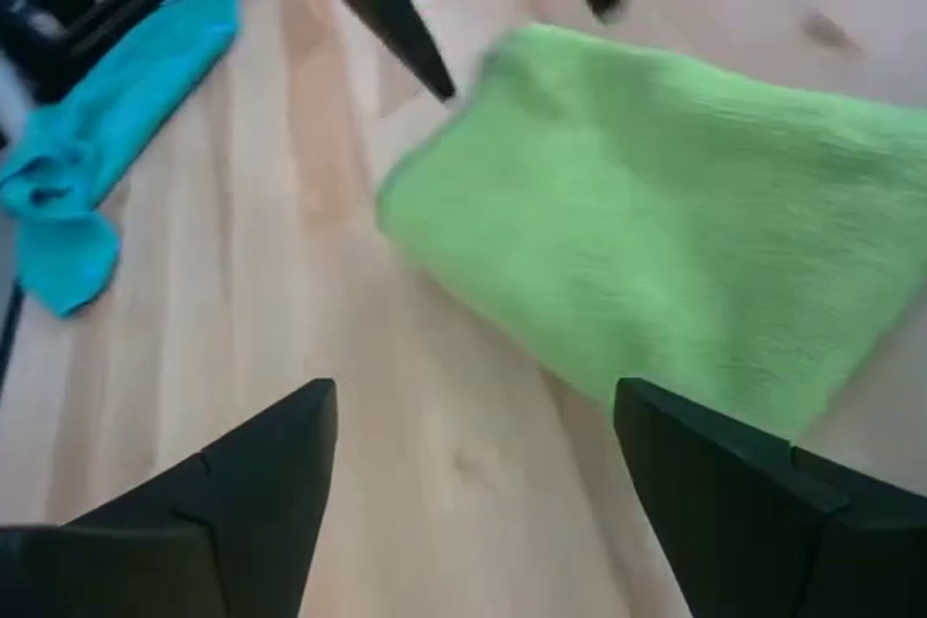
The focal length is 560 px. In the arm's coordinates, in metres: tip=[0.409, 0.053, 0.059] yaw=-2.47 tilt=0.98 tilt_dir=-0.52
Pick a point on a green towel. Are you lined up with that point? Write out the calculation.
Green towel: pixel (694, 222)
Going straight down, the gripper lands at: (590, 476)
Error right in the image ≈ 0.044 m
Error up in the image ≈ 0.060 m
Image right, in the arm's axes = (cos(yaw), sin(yaw)) = (cos(-2.47), sin(-2.47)) = (-0.783, -0.622)
Image up, in the arm's axes = (-sin(yaw), cos(yaw)) = (0.622, -0.783)
Move = error right × image right + error up × image up = 0.044 × (-0.783, -0.622) + 0.060 × (0.622, -0.783) = (0.003, -0.074) m
Goal = tip + move = (0.409, 0.053) + (0.003, -0.074) = (0.412, -0.021) m
Length of the move = √(0.003² + (-0.074)²) = 0.074 m
Lined up (within 0.02 m)? 0.074 ≥ 0.02, so no
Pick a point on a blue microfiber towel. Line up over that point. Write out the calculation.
Blue microfiber towel: pixel (88, 134)
Going straight down, the gripper lands at: (590, 476)
Error right in the image ≈ -0.325 m
Error up in the image ≈ 0.272 m
Image right, in the arm's axes = (cos(yaw), sin(yaw)) = (cos(-2.47), sin(-2.47)) = (-0.783, -0.622)
Image up, in the arm's axes = (-sin(yaw), cos(yaw)) = (0.622, -0.783)
Move = error right × image right + error up × image up = -0.325 × (-0.783, -0.622) + 0.272 × (0.622, -0.783) = (0.424, -0.011) m
Goal = tip + move = (0.409, 0.053) + (0.424, -0.011) = (0.833, 0.042) m
Length of the move = √(0.424² + (-0.011)²) = 0.424 m
Lined up already (within 0.02 m)? 0.424 ≥ 0.02, so no
